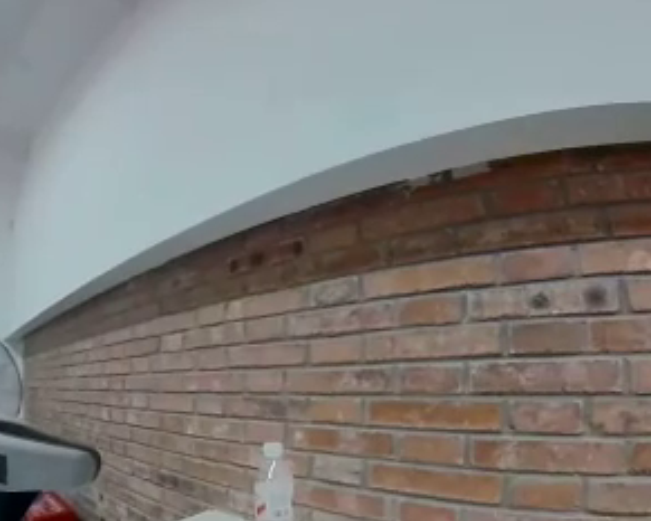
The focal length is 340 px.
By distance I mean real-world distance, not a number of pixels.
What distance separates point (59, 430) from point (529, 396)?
2057 mm

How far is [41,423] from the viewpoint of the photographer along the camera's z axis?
1.517 meters

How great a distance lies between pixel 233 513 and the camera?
2.101 feet

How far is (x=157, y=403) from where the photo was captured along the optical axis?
89.6cm

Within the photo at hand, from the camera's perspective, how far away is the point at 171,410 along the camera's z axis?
0.852 metres

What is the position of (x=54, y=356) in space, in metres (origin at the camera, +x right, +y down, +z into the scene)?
(-1.512, 0.432, 1.509)

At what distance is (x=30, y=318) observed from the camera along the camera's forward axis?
1480 millimetres

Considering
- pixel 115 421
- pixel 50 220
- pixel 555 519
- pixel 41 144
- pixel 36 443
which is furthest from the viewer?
pixel 41 144

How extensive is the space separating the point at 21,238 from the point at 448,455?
9.352ft

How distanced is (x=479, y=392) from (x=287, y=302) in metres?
0.430

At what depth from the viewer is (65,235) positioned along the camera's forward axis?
1.299 m

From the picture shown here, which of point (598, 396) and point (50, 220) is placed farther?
point (50, 220)

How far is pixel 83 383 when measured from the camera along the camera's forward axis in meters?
1.225

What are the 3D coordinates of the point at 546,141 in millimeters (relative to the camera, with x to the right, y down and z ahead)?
(334, -200, 499)

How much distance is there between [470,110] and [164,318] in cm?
93.3

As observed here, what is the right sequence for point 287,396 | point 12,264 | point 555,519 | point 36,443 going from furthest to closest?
1. point 12,264
2. point 287,396
3. point 555,519
4. point 36,443

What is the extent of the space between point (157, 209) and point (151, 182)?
120mm

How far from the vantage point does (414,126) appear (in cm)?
53.4

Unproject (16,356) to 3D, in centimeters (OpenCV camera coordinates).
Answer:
(-236.1, 54.9, 193.8)

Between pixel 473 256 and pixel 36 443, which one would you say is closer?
pixel 36 443

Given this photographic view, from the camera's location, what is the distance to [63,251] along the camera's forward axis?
1.284 metres

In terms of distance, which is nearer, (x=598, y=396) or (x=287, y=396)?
(x=598, y=396)

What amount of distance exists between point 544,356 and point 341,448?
0.392m
